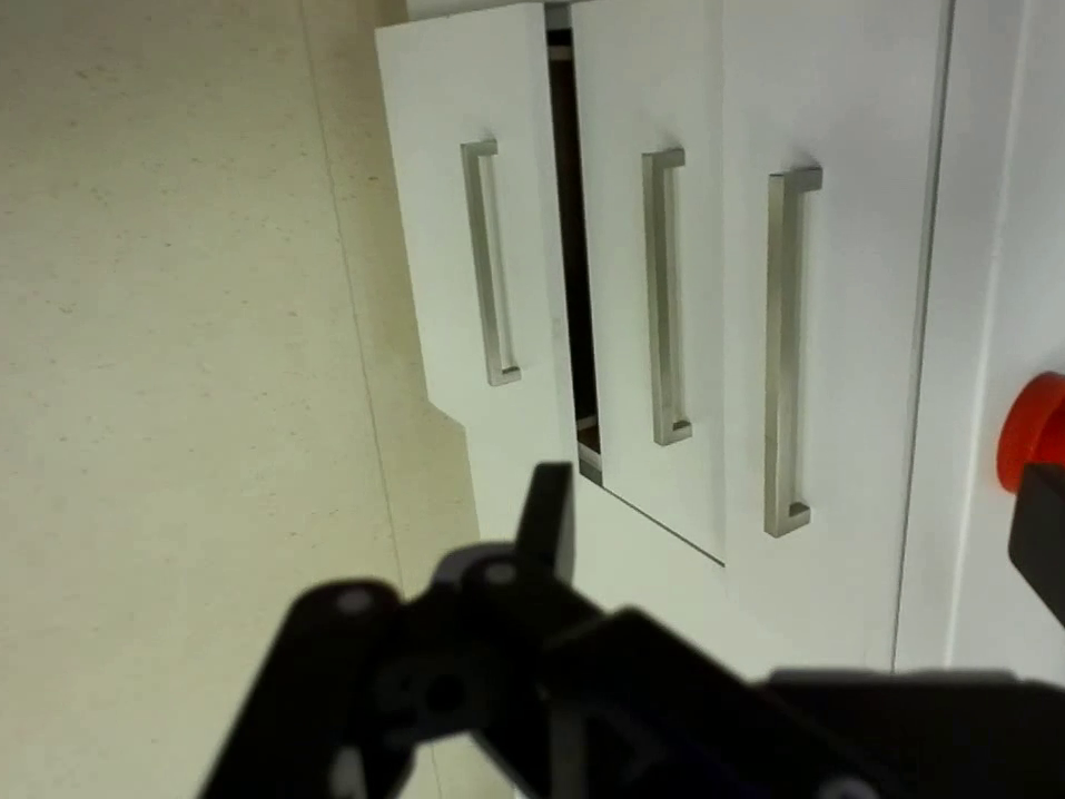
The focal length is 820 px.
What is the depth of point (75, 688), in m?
1.082
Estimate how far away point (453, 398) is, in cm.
106.9
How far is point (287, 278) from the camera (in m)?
1.095
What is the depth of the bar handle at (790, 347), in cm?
53.5
